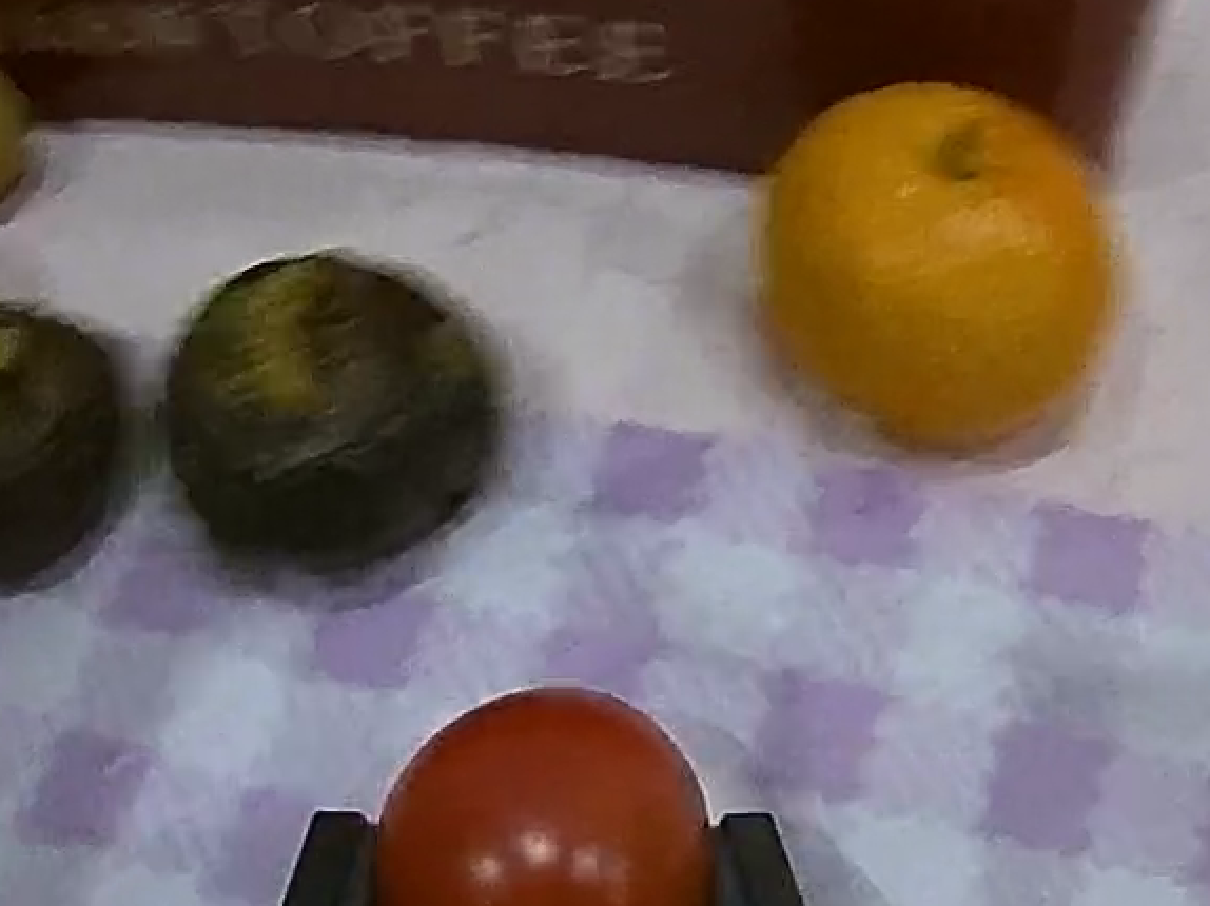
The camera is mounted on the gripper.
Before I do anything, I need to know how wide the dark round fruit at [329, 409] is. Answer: 3.6 centimetres
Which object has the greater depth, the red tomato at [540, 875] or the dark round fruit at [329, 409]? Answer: the dark round fruit
